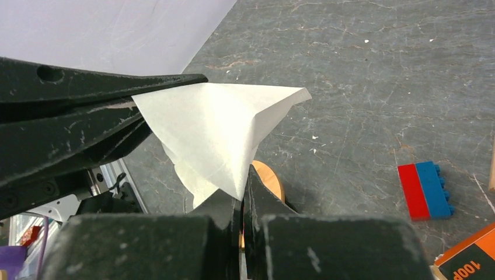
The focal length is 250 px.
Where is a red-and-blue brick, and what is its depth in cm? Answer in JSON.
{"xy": [426, 196], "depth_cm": 28.8}
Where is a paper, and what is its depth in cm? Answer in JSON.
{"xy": [210, 119], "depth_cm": 12.7}
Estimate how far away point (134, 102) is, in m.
0.126
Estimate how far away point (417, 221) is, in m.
0.309
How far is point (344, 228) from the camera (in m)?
0.033
